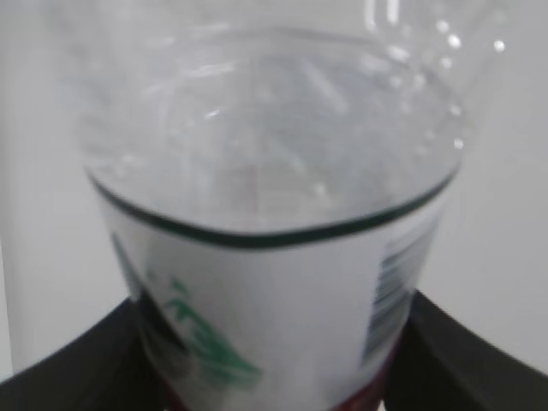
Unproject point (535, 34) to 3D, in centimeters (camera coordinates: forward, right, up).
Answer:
(34.1, 20.9, 12.5)

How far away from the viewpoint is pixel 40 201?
0.521 m

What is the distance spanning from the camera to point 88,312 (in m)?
0.454

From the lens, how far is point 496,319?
36.2cm

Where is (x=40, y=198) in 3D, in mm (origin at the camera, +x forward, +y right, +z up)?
(523, -290, -11)

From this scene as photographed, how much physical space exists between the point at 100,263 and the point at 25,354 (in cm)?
11.9

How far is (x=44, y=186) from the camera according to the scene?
52.8 centimetres

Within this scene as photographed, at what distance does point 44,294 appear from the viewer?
47.2 cm

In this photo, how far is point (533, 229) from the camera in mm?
361

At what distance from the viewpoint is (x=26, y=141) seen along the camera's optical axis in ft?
1.774

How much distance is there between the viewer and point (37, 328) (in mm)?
459

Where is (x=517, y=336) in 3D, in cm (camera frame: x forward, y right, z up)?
(35.9, 20.5, -12.4)

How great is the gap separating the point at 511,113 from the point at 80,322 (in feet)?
1.524

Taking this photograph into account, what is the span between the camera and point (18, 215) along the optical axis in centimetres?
51.9

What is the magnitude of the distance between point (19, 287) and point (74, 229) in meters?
0.087
